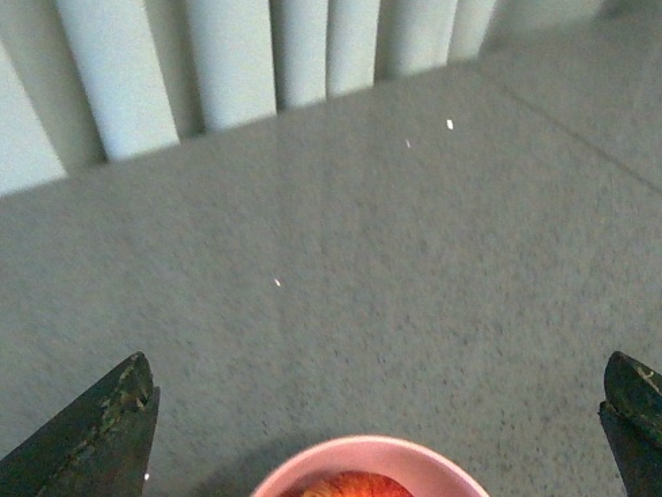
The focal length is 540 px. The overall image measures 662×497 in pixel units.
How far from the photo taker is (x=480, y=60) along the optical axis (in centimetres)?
65.5

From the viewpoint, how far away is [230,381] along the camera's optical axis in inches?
13.38

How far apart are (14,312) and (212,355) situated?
148 mm

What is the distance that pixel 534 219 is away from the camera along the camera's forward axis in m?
0.46

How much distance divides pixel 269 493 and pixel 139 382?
17.5 centimetres

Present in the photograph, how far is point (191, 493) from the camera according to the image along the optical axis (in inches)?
11.35

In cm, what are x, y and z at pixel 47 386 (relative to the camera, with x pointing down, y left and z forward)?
(8.7, 17.7, 33.2)

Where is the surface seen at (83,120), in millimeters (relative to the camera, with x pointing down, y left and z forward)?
(-115, 224, 479)

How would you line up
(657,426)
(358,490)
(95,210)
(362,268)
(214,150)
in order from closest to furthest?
(657,426), (358,490), (362,268), (95,210), (214,150)

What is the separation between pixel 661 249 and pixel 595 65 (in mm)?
318

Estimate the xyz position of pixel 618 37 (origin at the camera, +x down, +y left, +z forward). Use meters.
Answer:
(-0.280, -0.380, 0.714)

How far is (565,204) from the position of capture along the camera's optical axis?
1.548 feet

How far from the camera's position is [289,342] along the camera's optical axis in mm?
363

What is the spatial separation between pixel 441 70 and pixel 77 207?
42.6cm

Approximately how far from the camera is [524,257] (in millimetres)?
425

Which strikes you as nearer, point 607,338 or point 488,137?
point 607,338

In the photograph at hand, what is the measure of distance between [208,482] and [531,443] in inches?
7.35

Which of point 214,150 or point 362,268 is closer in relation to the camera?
point 362,268

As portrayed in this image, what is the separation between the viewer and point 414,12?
21.94 inches

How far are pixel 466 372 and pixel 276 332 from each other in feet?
0.42

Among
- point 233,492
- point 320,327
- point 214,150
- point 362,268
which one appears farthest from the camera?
point 214,150

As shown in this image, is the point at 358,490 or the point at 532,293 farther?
the point at 532,293

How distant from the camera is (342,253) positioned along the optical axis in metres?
0.42
